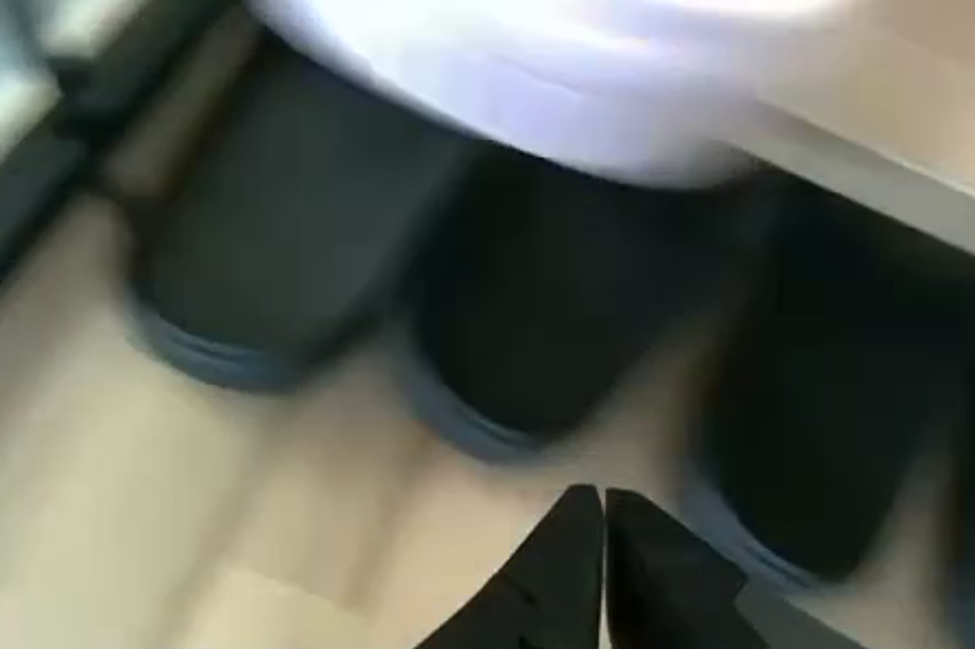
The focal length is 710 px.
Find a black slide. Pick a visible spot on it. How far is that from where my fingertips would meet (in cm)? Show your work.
Where the fingertips would meet: at (615, 523), depth ≈ 11.0 cm
Black slide: at (313, 189), depth ≈ 23.0 cm
Forward = object depth - fingertip depth = 23.0 - 11.0 = 12.0 cm
Right of the fingertips ≈ -8.7 cm
Down from the fingertips ≈ -8.8 cm
Straight-line distance = √(forward² + right² + down²) = √(12.0² + (-8.7)² + (-8.8)²) = 17.2 cm
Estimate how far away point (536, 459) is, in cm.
21.9
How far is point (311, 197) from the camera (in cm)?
22.8
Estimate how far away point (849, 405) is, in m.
0.256
